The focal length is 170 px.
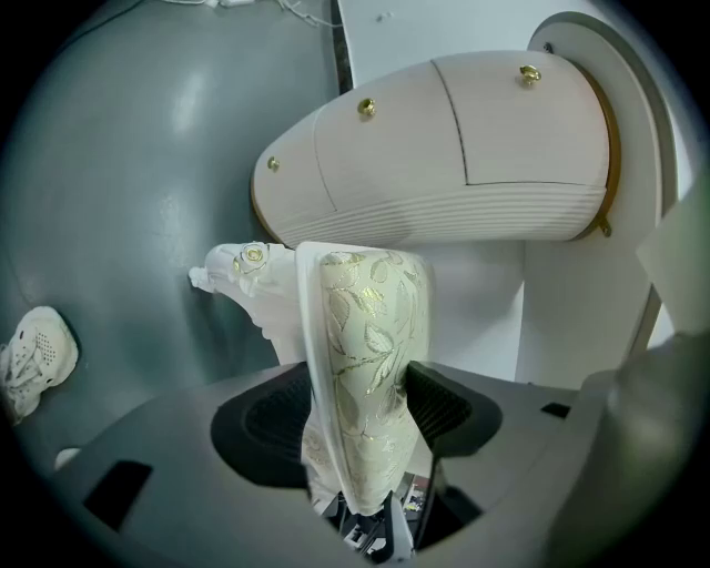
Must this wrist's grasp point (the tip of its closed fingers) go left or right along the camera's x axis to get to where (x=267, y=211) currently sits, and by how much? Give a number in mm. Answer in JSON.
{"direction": "left", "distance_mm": 224}

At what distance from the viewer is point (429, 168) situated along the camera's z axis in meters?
0.197

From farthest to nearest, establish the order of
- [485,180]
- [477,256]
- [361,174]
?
[477,256] → [361,174] → [485,180]

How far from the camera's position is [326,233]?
34.7cm

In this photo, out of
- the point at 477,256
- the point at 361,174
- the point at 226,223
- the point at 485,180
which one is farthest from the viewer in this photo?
the point at 477,256

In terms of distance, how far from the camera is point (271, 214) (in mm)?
365

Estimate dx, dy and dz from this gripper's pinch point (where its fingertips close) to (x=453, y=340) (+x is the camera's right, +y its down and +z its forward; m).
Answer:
(0.424, 0.206, 0.560)

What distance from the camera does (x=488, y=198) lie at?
19.1cm

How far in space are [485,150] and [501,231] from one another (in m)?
0.149

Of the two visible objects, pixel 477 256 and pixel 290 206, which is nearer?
pixel 290 206

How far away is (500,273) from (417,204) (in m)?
0.536

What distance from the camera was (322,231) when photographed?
1.132 ft

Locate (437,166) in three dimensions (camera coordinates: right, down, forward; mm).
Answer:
(112, -160, 192)

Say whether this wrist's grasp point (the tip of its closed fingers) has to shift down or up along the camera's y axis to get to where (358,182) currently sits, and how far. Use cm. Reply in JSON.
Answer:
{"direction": "up", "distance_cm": 21.7}

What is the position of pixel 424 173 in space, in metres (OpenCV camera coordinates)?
(0.096, -0.156, 0.206)

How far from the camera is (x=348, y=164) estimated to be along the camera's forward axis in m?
0.240

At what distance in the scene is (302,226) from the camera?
0.353m

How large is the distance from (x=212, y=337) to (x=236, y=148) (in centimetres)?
47.3

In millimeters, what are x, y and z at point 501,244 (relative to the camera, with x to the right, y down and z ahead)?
(537, -140, 499)

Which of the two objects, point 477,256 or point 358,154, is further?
point 477,256

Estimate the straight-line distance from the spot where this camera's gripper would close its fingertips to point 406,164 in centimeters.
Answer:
25.2

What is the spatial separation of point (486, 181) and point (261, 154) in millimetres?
506

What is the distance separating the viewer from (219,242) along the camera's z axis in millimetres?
311

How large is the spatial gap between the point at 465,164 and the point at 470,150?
0.068 ft

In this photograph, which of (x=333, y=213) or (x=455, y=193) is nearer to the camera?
(x=455, y=193)

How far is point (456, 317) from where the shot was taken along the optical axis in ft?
2.119

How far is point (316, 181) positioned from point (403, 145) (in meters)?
0.163
